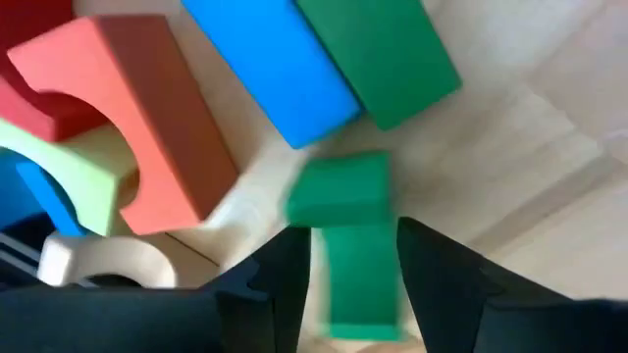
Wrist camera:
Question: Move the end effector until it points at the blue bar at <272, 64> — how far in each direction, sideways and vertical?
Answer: 2 centimeters left; 6 centimeters up

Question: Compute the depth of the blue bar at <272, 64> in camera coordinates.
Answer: 8 centimeters

